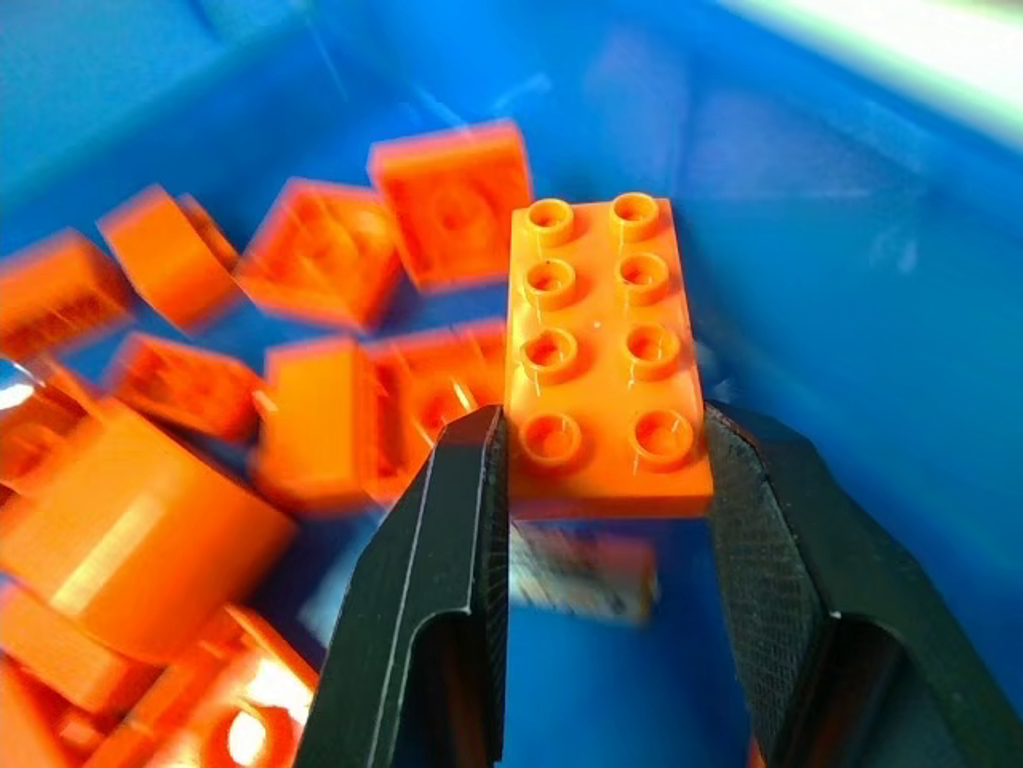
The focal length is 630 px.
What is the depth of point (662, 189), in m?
0.118
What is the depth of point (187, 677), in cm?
10.6
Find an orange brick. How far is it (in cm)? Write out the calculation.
Position in the image: (601, 383)
Edge pixels: (507, 364), (692, 352)
Size in pixels = sqrt((692 - 507)^2 + (364 - 352)^2) = 185 px
Physical size: about 2.9 cm
Distance from the camera = focal length * physical size / size in pixels = 630 * 2.9 / 185 = 9.9 cm
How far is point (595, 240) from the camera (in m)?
0.114
